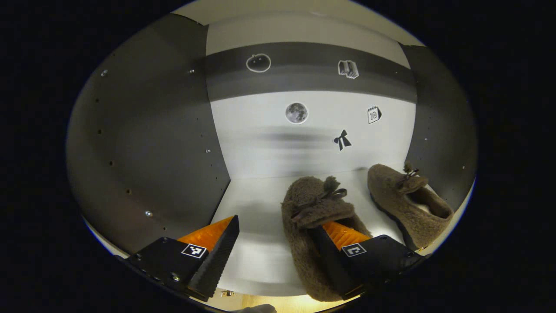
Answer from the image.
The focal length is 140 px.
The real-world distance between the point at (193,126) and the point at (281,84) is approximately 6.3 in.
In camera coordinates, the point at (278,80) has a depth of 8.0 in.
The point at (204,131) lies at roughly 8.2 in from the camera.
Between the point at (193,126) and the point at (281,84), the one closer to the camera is the point at (193,126).
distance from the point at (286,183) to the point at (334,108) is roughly 7.7 in
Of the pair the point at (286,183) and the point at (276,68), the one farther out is the point at (286,183).
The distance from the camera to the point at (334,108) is 8.9 in.
